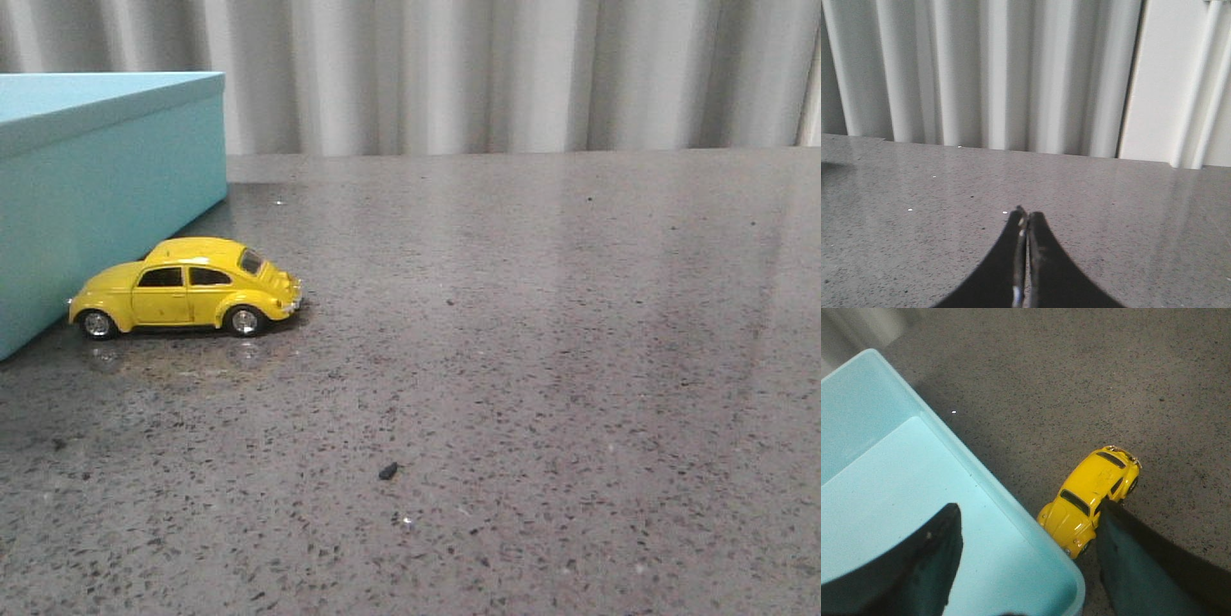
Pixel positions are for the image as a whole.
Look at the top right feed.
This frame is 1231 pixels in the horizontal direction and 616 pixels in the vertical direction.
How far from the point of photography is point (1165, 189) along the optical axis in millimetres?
612

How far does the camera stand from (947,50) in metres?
0.671

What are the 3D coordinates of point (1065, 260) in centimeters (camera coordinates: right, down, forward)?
(1.0, 2.9, 8.1)

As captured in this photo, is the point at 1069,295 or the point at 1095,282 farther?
the point at 1095,282

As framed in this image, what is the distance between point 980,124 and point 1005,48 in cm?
19.5

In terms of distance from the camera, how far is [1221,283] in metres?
0.404

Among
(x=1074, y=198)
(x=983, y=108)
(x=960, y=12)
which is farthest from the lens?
(x=983, y=108)

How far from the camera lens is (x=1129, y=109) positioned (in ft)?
2.274

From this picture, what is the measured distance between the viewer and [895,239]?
0.452 m

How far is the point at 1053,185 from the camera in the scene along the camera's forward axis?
0.605m

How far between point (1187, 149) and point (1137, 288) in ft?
1.372

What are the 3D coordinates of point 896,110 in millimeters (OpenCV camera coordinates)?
(-306, -85, 735)

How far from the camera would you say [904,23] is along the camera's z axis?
0.663m

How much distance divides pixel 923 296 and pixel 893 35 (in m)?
0.528

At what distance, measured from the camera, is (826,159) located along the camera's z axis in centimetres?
66.2

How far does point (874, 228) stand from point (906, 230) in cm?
4.7

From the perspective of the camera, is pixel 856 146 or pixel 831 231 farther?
pixel 856 146
